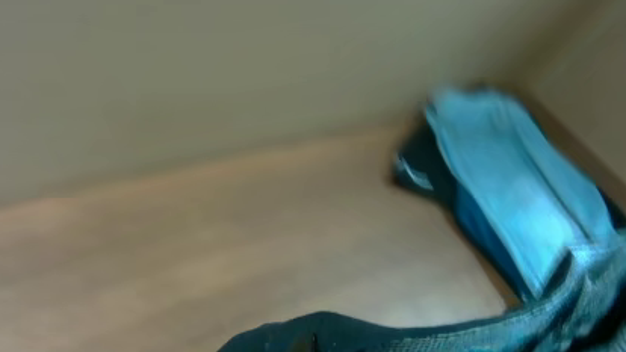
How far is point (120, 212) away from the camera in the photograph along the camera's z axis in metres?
0.582

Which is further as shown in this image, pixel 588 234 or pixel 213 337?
pixel 588 234

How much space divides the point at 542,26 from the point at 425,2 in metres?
0.332

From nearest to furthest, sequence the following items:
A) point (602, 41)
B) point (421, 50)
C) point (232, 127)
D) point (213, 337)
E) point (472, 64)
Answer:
point (213, 337) < point (232, 127) < point (421, 50) < point (472, 64) < point (602, 41)

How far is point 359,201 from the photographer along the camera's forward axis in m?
0.692

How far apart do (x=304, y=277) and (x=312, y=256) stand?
33 millimetres

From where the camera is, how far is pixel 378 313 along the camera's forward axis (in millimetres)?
582

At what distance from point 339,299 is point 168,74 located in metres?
0.318

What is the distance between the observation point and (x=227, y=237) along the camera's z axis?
59.6 centimetres

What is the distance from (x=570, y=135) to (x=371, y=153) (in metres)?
0.482

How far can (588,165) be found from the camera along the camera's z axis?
3.014ft

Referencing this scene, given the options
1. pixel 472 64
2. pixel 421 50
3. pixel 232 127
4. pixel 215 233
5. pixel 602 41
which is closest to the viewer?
pixel 215 233

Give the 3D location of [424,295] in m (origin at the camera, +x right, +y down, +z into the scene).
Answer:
(0.141, 0.151, 0.616)

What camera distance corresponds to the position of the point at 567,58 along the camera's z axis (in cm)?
96.6

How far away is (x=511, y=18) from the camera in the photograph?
2.548ft

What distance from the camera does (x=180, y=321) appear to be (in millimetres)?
515

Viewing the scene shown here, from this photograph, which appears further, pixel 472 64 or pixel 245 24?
pixel 472 64

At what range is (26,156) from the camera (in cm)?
51.4

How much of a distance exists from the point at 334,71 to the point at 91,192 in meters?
0.340

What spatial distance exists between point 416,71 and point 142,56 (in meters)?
0.428

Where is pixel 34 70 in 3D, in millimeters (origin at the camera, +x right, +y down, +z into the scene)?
(-248, -94, 444)

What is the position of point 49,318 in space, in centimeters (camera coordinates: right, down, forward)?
(-25.7, 13.9, 48.4)

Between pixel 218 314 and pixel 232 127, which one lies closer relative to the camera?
pixel 218 314
